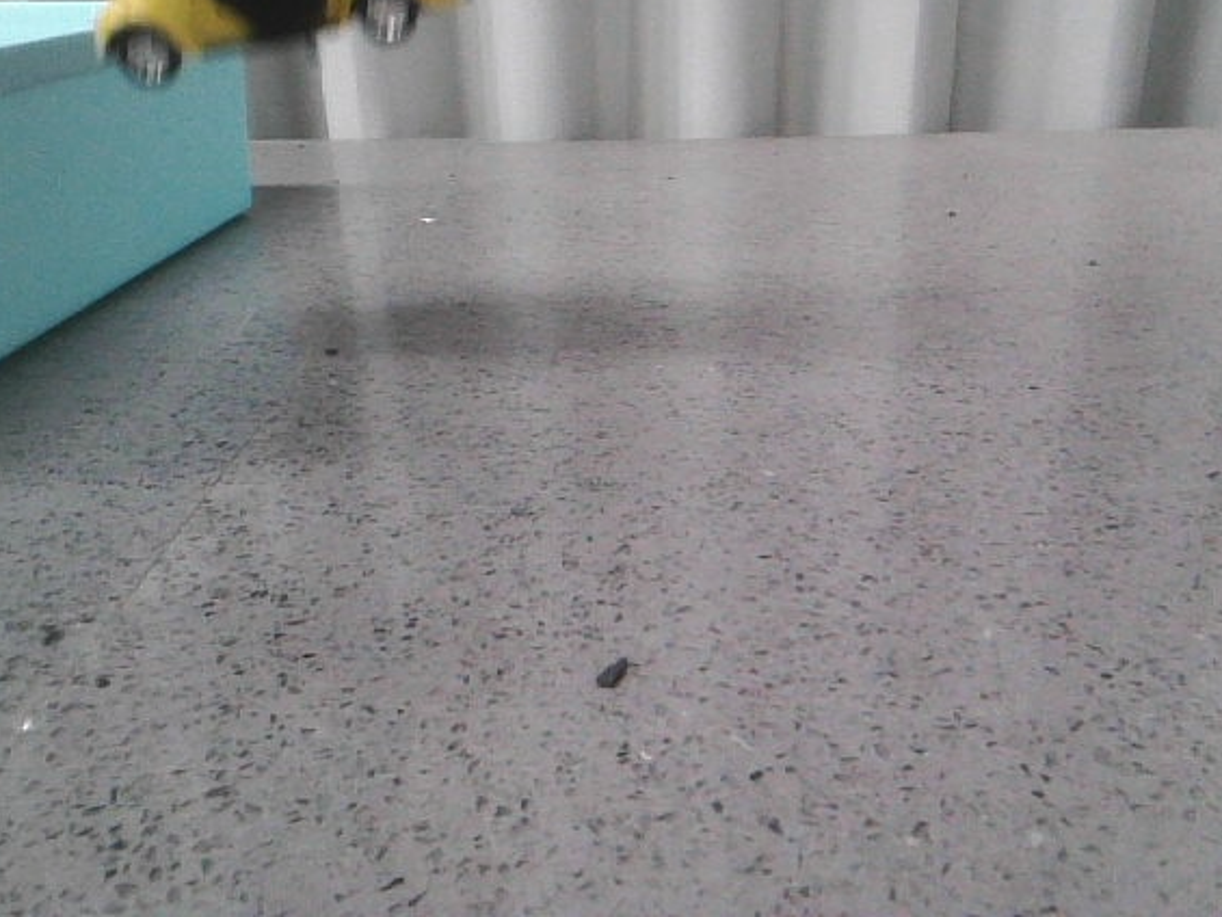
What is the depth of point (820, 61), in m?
0.752
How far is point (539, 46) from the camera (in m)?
0.702
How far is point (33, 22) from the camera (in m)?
0.531
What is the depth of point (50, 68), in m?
0.372
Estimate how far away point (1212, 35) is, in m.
0.728
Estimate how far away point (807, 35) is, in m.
0.766
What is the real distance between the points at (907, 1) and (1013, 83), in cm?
11.6
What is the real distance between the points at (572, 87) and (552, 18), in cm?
4.9
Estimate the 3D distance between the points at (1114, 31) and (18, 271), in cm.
64.9
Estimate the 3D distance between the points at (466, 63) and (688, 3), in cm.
18.9
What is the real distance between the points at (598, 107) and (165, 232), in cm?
37.5
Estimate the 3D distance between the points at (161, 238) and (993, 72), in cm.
57.5
